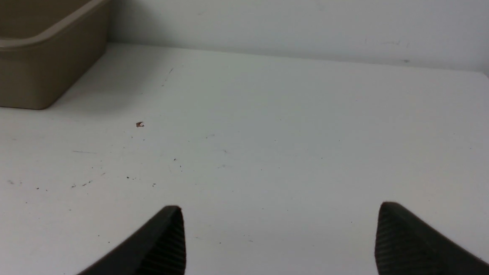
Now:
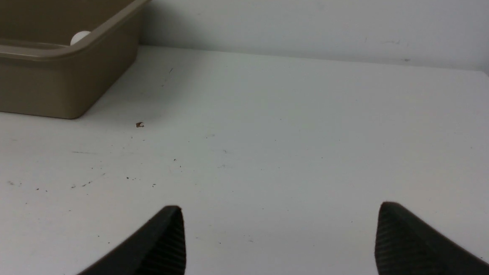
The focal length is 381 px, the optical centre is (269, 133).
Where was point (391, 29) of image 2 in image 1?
[391, 30]
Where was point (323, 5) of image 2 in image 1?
[324, 6]
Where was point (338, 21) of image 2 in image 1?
[339, 22]
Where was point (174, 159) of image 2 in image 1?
[174, 159]
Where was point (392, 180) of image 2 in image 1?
[392, 181]
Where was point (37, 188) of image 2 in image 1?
[37, 187]
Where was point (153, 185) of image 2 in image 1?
[153, 184]
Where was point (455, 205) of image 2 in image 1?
[455, 206]
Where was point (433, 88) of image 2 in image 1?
[433, 90]
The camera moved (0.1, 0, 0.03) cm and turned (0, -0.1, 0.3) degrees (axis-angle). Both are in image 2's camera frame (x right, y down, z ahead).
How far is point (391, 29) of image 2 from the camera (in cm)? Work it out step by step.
In image 1: (391, 30)
Lens distortion: small
Corrected for the turn = (391, 30) rotated by (0, 0.1, -0.3) degrees = (391, 29)
Shift in x = 391 − 391 = 0 px, too small to triangulate
Estimated depth ≈ 55.4 cm
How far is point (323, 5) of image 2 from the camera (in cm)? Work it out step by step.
In image 1: (324, 6)
Lens distortion: small
Corrected for the turn = (324, 6) rotated by (0, 0.1, -0.3) degrees = (324, 6)
Shift in x = 324 − 323 = 1 px, too small to triangulate
Estimated depth ≈ 53.9 cm
